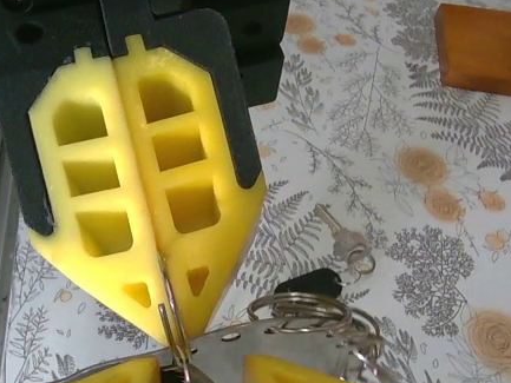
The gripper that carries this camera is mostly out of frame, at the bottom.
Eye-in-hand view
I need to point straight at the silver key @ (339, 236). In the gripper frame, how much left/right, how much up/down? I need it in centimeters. 10.4 centimetres to the right, 9.1 centimetres down.
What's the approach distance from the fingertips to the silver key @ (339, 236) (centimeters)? Roughly 22.3 centimetres.
